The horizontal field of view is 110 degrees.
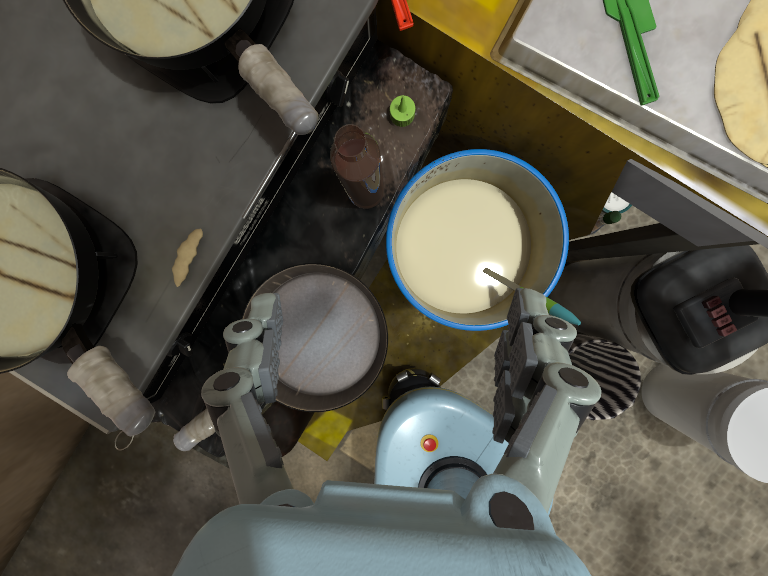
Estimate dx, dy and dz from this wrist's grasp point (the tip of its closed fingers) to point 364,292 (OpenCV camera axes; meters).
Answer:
(-0.038, -0.007, 0.314)

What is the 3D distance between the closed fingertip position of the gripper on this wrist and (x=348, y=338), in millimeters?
337

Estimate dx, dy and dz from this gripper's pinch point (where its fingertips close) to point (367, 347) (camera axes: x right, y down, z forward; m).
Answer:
(-0.033, 0.088, 0.322)

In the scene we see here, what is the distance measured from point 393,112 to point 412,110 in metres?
0.03

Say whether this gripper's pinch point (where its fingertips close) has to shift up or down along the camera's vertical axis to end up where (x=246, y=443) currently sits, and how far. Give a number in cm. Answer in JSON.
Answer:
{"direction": "down", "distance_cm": 2.7}

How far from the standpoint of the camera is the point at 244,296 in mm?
476

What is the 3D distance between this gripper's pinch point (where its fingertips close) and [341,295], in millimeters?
329

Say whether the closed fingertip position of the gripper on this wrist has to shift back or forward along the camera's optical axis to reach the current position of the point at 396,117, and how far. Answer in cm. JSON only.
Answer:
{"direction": "forward", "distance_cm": 29.2}

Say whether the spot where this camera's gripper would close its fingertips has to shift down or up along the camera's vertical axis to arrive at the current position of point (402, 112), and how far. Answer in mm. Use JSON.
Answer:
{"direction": "up", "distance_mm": 298}

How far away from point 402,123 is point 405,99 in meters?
0.04

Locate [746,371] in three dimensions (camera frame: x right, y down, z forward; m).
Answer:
(1.243, 0.286, 0.925)

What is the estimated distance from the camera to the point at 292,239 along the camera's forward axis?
1.539 feet

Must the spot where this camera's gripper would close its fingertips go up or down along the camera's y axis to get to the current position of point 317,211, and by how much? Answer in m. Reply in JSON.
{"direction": "up", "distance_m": 0.147}

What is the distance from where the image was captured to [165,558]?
3.394 ft

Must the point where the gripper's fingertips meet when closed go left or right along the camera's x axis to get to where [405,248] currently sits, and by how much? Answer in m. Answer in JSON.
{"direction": "right", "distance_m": 0.041}

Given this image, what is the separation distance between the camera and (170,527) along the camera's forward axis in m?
1.03

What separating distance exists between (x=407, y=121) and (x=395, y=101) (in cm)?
3.6

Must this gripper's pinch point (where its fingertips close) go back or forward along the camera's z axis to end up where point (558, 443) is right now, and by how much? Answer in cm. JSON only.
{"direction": "back", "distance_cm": 7.8}

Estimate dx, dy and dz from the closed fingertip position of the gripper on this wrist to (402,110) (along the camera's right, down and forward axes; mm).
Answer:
(25, -300, 288)

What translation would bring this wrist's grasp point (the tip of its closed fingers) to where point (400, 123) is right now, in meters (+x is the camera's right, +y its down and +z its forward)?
(0.023, -0.286, 0.299)
